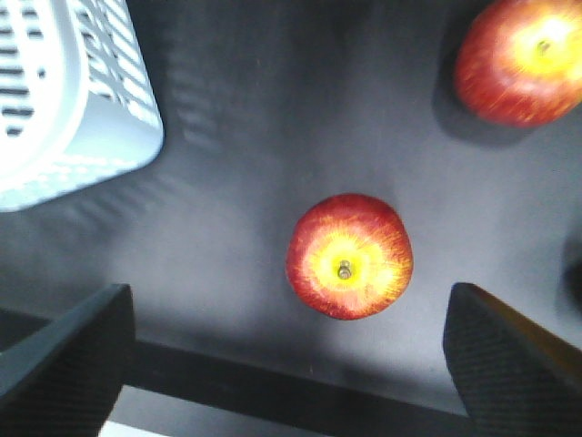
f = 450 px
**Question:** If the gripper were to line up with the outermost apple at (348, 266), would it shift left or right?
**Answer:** Right.

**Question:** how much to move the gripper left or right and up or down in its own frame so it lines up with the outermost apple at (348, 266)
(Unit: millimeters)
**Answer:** 32 mm to the right / 46 mm down.

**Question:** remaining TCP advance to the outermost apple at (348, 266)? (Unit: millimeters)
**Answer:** ~112 mm.

